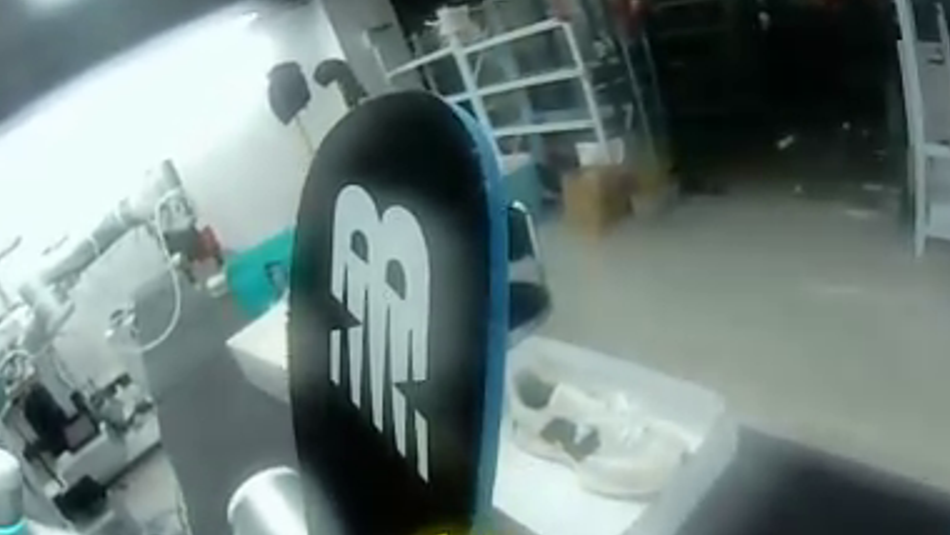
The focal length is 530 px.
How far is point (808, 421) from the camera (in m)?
1.509
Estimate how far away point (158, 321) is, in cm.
238.8
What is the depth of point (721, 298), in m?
2.266
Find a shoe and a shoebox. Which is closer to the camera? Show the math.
Shoe: pixel (623, 453), depth ≈ 62.4 cm
Shoebox: pixel (596, 196), depth ≈ 315.8 cm
Depths: 62.4 < 315.8
Closer: shoe
